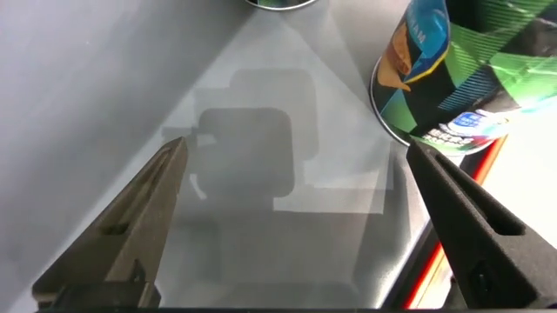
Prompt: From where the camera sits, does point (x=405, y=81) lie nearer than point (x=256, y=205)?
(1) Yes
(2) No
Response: 1

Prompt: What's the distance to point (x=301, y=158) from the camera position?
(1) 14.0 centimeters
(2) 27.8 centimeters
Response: 1

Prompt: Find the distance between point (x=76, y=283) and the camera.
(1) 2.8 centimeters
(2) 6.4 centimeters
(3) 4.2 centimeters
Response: 2

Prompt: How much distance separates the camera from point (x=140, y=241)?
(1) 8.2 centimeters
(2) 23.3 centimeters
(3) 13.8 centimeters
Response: 1

